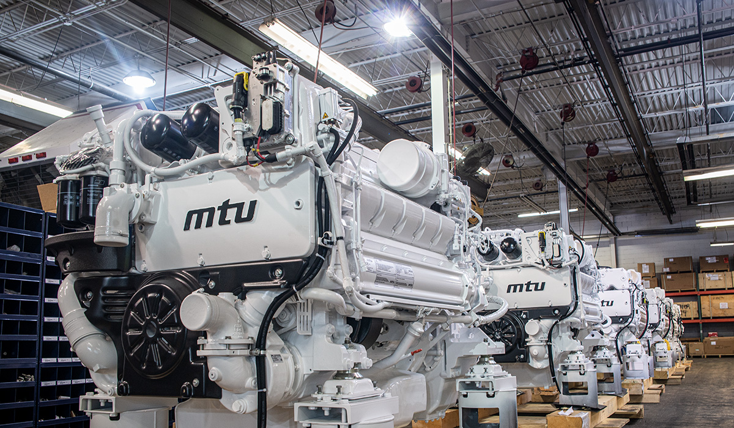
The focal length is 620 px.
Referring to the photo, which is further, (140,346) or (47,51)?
(47,51)

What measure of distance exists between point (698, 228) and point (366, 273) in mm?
23436

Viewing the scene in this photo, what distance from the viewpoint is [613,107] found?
12.5 m

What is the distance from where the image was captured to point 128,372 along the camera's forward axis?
11.5ft

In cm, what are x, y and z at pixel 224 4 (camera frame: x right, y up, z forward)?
(-215, 316, 934)

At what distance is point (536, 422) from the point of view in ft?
23.6

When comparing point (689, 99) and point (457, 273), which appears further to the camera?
point (689, 99)

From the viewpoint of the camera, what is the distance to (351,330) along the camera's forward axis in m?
3.56

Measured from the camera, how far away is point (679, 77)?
41.1ft

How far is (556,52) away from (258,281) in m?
9.45

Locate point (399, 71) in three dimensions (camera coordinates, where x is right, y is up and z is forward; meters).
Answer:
(0.61, 2.69, 11.73)

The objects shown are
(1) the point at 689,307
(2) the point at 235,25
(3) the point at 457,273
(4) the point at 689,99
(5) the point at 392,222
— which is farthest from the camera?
(1) the point at 689,307

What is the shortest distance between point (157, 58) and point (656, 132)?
11.7m

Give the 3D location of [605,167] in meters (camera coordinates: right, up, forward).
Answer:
(7.33, 1.42, 18.98)

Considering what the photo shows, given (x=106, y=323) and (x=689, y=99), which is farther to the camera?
(x=689, y=99)

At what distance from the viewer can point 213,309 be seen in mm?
3002

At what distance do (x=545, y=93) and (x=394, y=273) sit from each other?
33.6 feet

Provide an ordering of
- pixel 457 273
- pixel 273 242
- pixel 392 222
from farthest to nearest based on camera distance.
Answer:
1. pixel 457 273
2. pixel 392 222
3. pixel 273 242

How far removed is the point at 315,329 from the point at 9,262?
3.58 m

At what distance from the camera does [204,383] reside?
10.4 feet

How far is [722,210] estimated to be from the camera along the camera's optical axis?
2375cm

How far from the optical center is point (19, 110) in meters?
11.0

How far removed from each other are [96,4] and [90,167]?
6140mm
